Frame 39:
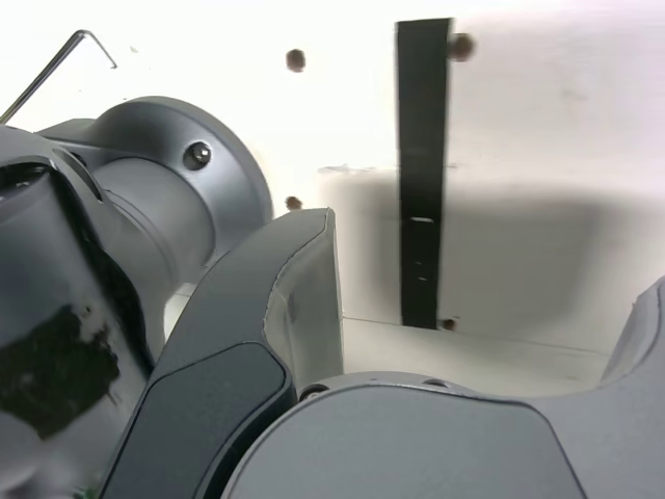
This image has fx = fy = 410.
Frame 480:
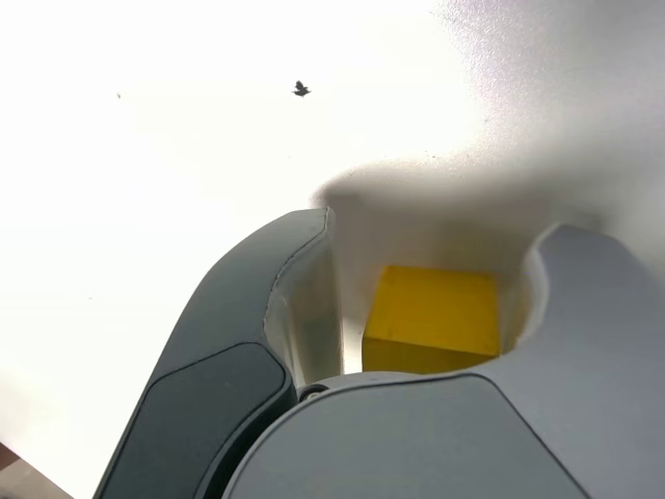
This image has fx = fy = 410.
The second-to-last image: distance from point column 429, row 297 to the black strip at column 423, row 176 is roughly 6.8 cm
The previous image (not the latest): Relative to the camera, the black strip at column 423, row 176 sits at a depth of 17.5 cm.
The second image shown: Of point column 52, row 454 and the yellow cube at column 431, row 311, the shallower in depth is the yellow cube at column 431, row 311.
